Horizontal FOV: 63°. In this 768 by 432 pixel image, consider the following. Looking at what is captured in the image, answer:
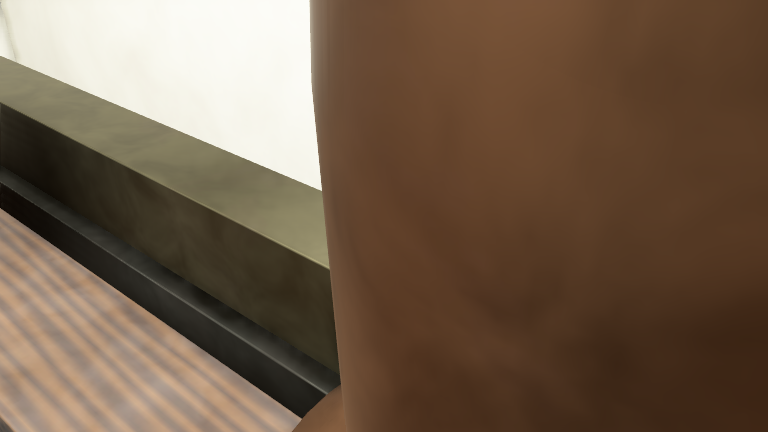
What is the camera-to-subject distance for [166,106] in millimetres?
2008

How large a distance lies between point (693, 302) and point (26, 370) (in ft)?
1.614

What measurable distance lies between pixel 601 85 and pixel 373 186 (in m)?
0.062

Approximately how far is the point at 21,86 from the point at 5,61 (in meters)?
0.116

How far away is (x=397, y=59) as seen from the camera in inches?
4.96

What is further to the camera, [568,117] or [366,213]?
[366,213]

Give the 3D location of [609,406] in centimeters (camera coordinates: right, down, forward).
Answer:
(4.5, 3.8, 12.7)

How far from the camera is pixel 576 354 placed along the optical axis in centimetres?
12.4

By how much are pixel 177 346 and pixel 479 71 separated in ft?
1.458

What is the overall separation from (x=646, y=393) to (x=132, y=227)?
0.545 m

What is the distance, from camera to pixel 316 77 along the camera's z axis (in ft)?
0.560

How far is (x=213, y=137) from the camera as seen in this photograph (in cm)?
190.9

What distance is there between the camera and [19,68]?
778mm

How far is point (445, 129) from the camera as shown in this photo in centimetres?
12.1

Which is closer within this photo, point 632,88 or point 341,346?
point 632,88

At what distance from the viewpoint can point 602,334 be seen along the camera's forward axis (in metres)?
0.119

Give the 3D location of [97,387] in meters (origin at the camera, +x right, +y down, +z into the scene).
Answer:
(-0.207, 0.124, 0.457)

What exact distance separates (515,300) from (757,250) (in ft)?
0.144

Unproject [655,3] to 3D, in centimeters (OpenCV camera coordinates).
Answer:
(3.9, -3.0, 9.0)

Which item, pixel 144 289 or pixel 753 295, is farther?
pixel 144 289

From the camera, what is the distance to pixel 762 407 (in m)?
0.115

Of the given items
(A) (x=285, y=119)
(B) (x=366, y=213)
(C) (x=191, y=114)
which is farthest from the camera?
(C) (x=191, y=114)

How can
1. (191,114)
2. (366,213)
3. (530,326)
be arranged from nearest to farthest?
(530,326)
(366,213)
(191,114)
